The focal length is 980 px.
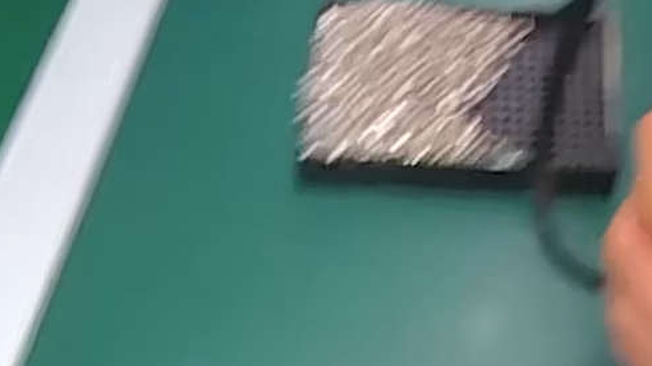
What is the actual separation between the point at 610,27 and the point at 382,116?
11.5cm

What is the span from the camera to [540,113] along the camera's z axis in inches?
16.61

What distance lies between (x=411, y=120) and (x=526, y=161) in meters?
0.052

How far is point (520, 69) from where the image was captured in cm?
43.4

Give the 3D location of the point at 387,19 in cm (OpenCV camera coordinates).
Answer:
(2.8, -7.4, 43.7)

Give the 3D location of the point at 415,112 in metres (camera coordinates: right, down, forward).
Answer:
(0.039, -0.030, 0.420)

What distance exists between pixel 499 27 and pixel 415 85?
0.052m

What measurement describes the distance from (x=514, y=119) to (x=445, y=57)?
0.043 m

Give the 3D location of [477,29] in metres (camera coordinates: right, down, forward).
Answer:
(0.069, -0.070, 0.441)

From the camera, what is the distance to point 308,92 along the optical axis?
429 millimetres

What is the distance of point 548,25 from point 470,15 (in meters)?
0.037

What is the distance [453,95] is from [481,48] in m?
0.028

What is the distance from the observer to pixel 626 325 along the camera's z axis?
277 mm

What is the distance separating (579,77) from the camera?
430mm

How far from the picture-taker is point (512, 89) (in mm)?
429

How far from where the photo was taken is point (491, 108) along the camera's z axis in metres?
0.426

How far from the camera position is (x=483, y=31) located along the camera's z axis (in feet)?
1.448

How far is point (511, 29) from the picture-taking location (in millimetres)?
443
